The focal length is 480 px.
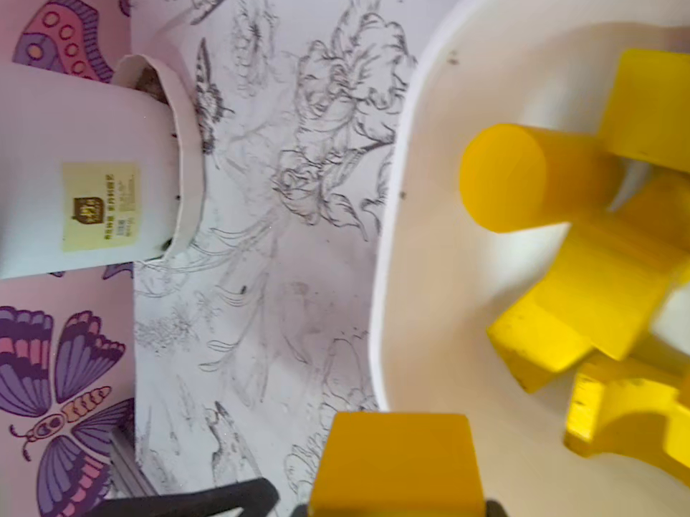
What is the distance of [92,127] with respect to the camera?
1.161 ft

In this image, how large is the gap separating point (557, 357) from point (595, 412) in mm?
26

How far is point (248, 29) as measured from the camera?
32.8 cm

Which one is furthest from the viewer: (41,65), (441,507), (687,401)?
(41,65)

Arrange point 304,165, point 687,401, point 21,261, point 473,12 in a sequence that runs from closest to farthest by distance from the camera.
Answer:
1. point 687,401
2. point 473,12
3. point 304,165
4. point 21,261

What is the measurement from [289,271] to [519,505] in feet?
0.68

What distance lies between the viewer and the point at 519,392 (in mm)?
194

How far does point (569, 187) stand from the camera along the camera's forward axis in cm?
13.4

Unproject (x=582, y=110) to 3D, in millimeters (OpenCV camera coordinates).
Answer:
(87, -50, 167)

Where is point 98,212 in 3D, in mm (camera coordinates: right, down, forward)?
(-169, -30, 358)

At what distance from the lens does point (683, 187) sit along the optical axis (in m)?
0.14

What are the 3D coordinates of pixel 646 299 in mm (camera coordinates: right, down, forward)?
(81, 10, 122)

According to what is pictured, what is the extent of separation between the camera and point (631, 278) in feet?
0.41

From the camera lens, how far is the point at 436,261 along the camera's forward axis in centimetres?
18.1

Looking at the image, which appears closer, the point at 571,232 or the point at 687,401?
the point at 687,401

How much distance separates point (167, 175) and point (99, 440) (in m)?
0.42

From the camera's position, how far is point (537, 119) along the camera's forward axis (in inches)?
6.88

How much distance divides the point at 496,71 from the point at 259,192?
21.6 cm

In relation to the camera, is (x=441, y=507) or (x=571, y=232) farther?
(x=571, y=232)

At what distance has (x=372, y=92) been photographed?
0.25 m

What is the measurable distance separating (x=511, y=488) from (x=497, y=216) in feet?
0.29

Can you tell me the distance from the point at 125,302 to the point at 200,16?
0.36 m

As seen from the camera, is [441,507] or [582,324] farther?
[582,324]
